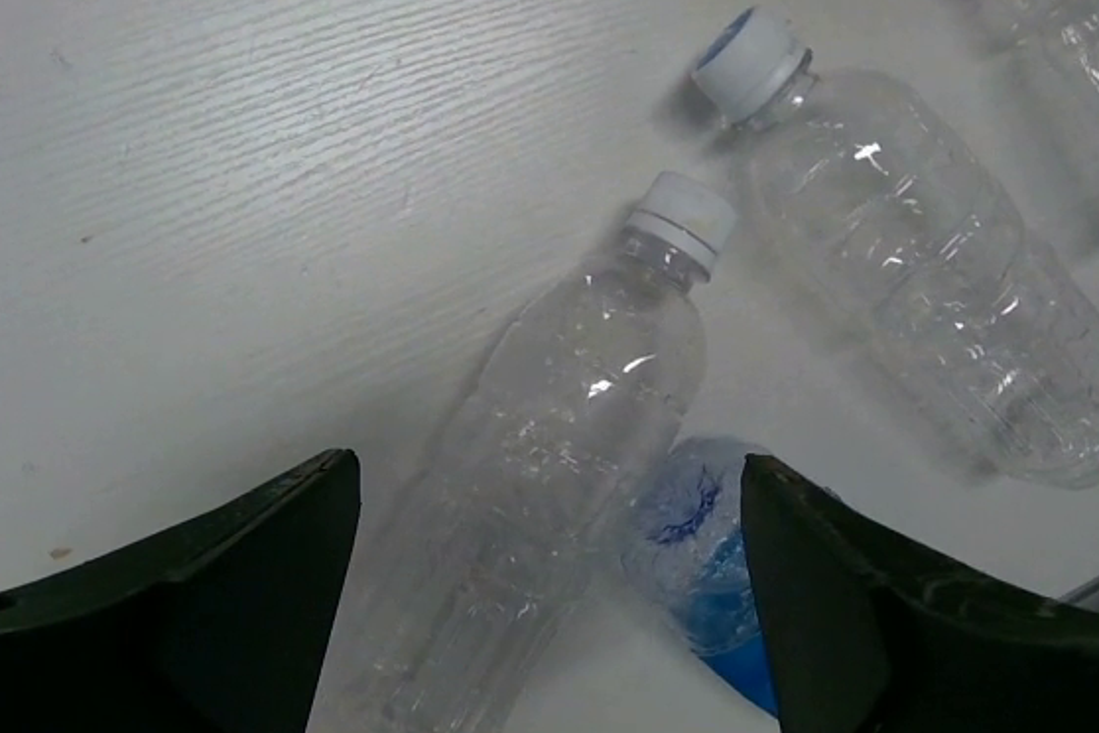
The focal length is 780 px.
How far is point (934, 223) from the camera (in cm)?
25.4
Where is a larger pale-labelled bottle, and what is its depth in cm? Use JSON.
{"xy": [871, 199], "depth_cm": 25.6}
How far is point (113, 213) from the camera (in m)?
0.24
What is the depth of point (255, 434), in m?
0.26
